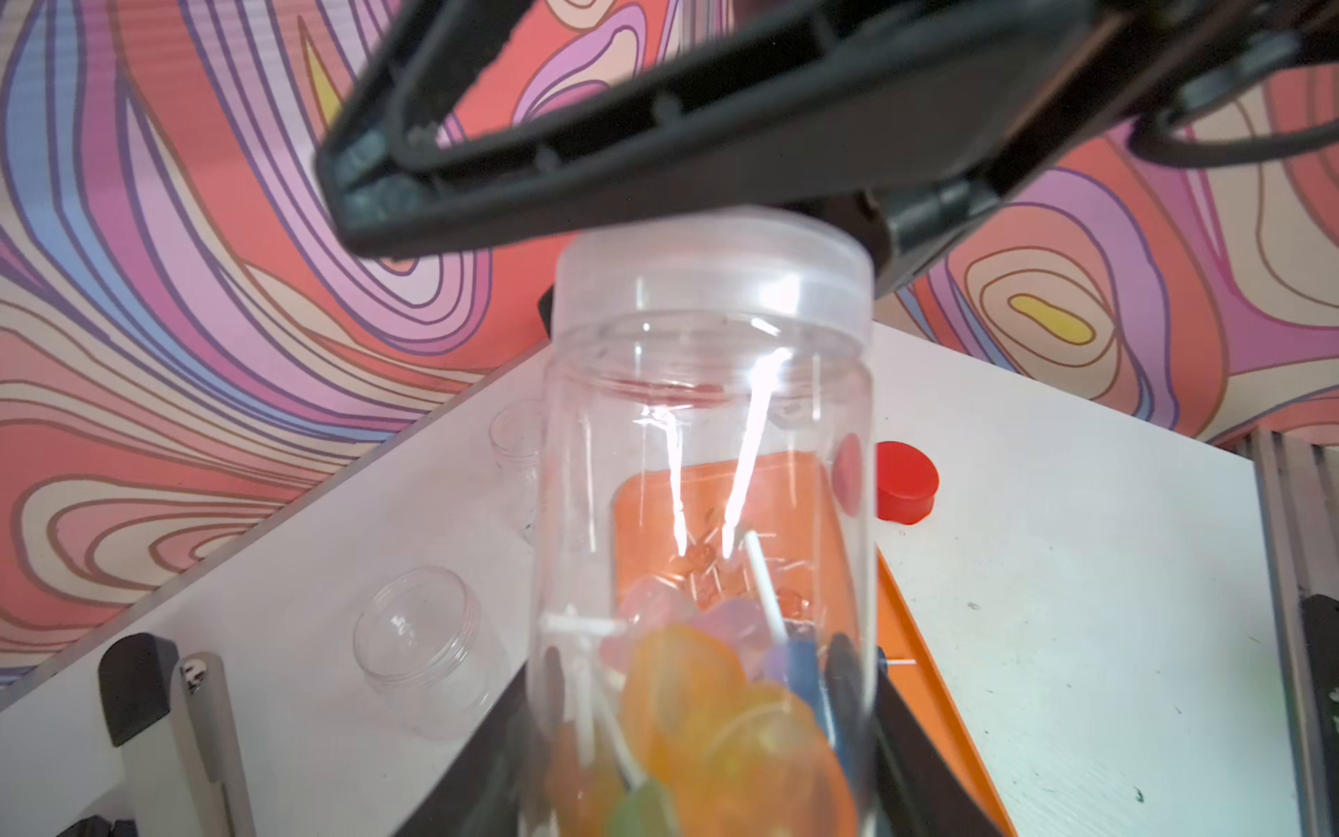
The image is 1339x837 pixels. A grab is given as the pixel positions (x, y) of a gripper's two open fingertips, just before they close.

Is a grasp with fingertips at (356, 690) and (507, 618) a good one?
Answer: Yes

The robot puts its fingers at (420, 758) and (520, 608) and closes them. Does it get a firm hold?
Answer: No

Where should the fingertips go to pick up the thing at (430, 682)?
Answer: [[362, 711], [490, 587]]

